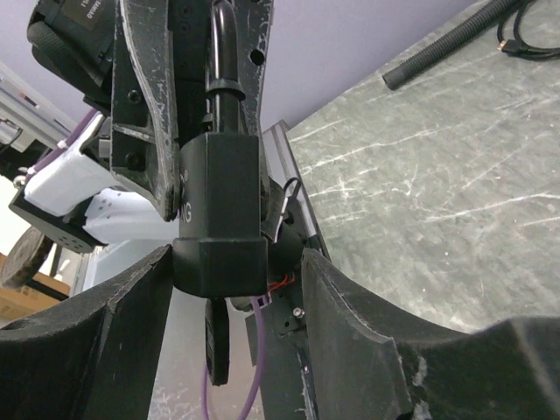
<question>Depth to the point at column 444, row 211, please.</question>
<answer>Its depth is about 426 mm.</answer>
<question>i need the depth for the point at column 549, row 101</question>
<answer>It's 428 mm away.</answer>
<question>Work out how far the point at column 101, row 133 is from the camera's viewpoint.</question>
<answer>About 314 mm from the camera.</answer>
